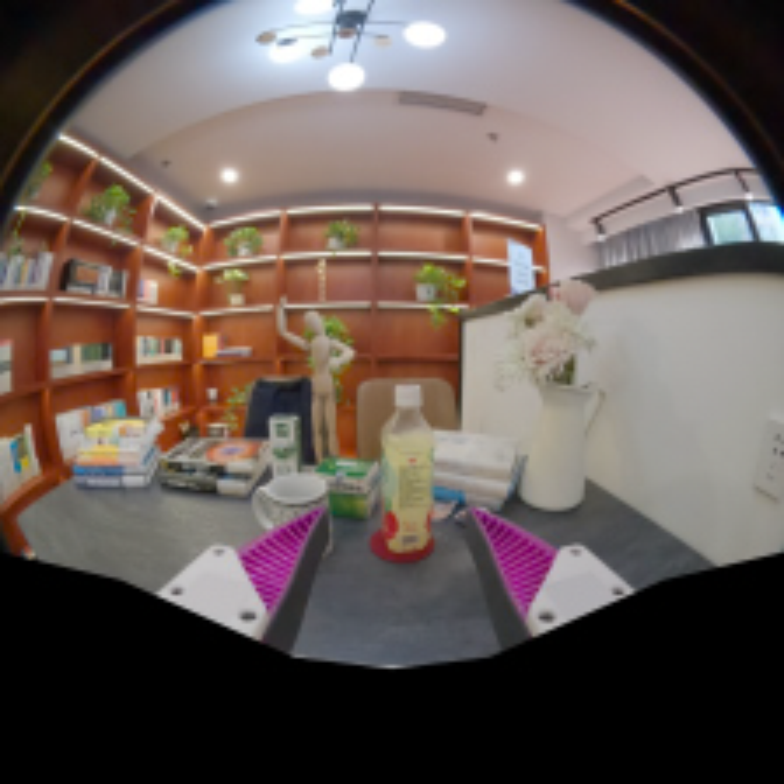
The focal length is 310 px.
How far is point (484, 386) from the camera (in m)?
1.201
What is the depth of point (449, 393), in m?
1.234
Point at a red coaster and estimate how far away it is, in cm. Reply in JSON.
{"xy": [376, 544], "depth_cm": 37.8}
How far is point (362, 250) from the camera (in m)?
2.305
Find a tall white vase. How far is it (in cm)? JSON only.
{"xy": [554, 474], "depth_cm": 42.3}
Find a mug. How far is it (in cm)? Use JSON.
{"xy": [281, 509], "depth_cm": 31.6}
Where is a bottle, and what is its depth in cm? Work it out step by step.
Position in the image: (404, 533)
Edges: (383, 474), (432, 474)
Apparent span = 432 − 383 = 49 px
Real span ≈ 5.4 cm
Depth = focal length × real span ÷ apparent span = 310 × 5.4 ÷ 49 = 34.2 cm
